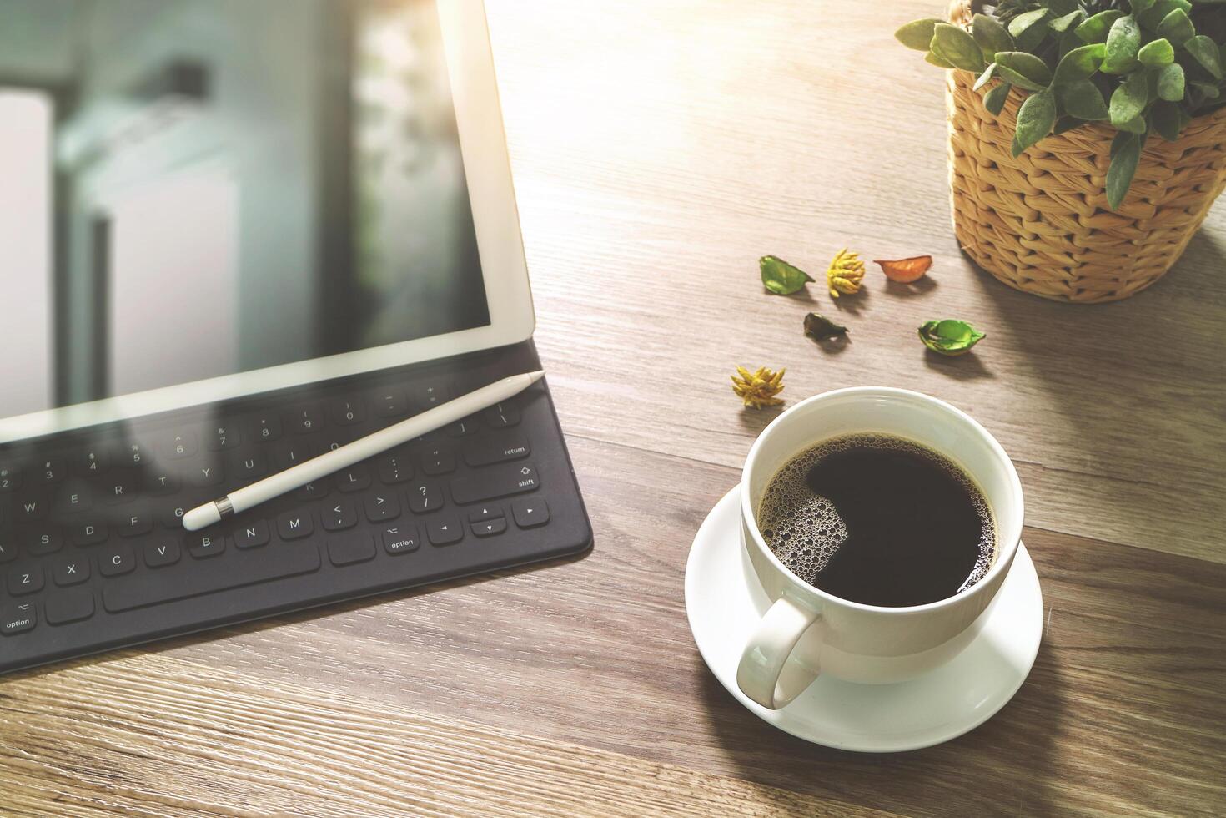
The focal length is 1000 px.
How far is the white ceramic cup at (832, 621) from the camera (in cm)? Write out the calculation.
Edge pixels: (880, 388), (880, 683)
Physical span ≈ 13.5 cm
Span in pixels = 683 − 388 = 295 px
Distance = focal length × physical span / span in pixels = 1000 × 13.5 / 295 = 45.8 cm
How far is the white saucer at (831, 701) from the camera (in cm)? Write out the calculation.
Edge pixels: (685, 595), (1033, 665)
Physical span ≈ 17.6 cm
Span in pixels = √((1033 − 685)² + (665 − 595)²) = 355 px
Distance = focal length × physical span / span in pixels = 1000 × 17.6 / 355 = 49.6 cm
